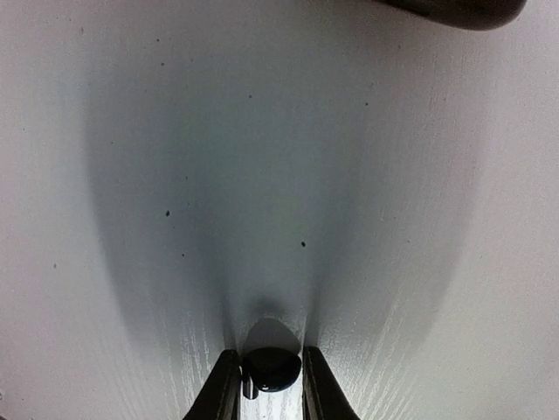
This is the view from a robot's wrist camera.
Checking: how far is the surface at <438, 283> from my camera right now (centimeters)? 8.1 centimeters.
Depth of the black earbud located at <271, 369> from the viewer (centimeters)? 9.0 centimeters.
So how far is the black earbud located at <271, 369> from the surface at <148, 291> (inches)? 1.8 inches.
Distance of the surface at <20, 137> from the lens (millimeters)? 69 millimeters.
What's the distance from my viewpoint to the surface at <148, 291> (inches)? 3.4 inches.
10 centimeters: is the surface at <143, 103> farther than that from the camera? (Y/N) N.
